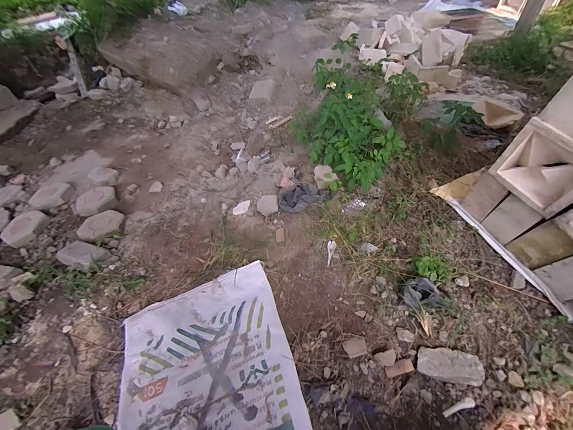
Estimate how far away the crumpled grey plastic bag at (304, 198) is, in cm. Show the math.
Edges: (279, 208), (330, 191)
Actual size across the line of sight ≈ 25.4 cm
Size in the image = sqrt((330 - 279)^2 + (208 - 191)^2) = 54 px
Focal length ≈ 240 px
Depth = focal length * actual size / size in the image = 240 * 25.4 / 54 = 112.9 cm
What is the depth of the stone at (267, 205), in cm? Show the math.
Edges: (256, 207), (278, 207)
Actual size across the line of sight ≈ 11.0 cm
Size in the image = 278 - 256 = 22 px
Depth = focal length * actual size / size in the image = 240 * 11.0 / 22 = 120.0 cm
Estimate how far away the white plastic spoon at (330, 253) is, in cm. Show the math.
Edges: (329, 240), (329, 266)
Actual size across the line of sight ≈ 10.3 cm
Size in the image = 266 - 240 = 26 px
Depth = focal length * actual size / size in the image = 240 * 10.3 / 26 = 95.1 cm
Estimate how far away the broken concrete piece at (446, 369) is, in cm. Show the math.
Edges: (417, 360), (485, 371)
Actual size across the line of sight ≈ 19.5 cm
Size in the image = sqrt((485 - 417)^2 + (371 - 360)^2) = 69 px
Depth = focal length * actual size / size in the image = 240 * 19.5 / 69 = 67.8 cm
